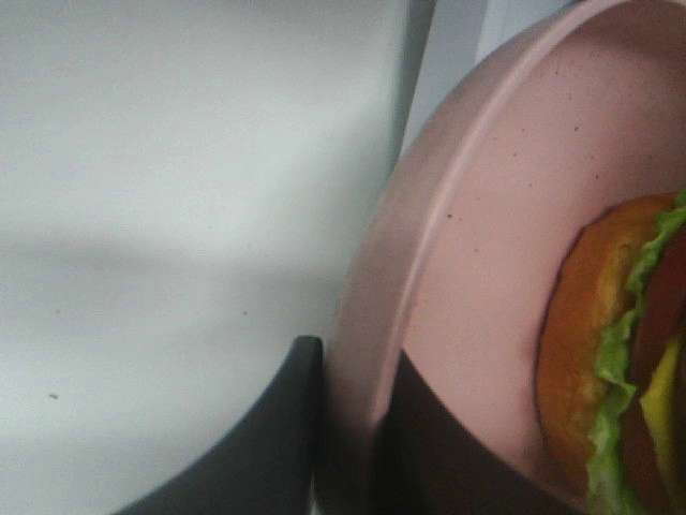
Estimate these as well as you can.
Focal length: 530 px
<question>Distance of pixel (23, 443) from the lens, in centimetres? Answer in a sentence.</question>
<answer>The depth of pixel (23, 443) is 15.9 cm.</answer>
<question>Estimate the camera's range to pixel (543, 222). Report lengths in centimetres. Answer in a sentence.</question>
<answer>Relative to the camera, pixel (543, 222) sits at a depth of 15.2 cm.</answer>
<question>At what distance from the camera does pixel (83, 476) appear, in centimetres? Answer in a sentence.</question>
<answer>Pixel (83, 476) lies at roughly 16.8 cm from the camera.</answer>
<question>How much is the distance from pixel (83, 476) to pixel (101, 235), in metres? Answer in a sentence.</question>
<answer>The distance from pixel (83, 476) to pixel (101, 235) is 0.076 m.</answer>
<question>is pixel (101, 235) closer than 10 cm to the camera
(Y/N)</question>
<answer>N.</answer>
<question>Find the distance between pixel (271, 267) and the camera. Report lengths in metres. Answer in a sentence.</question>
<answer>Along the camera's viewing axis, pixel (271, 267) is 0.190 m out.</answer>
